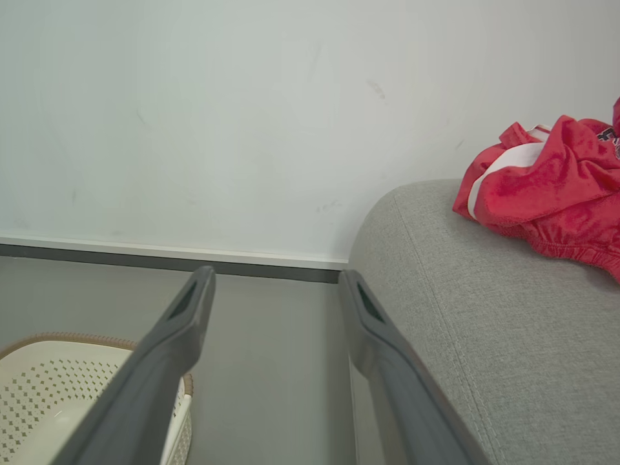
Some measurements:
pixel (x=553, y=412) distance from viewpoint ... 7.5 in.
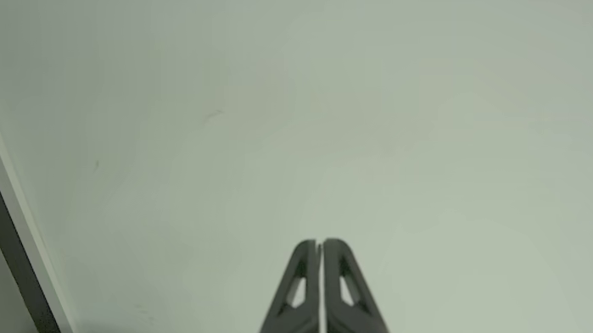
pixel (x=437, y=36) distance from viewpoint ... 20.9 in.
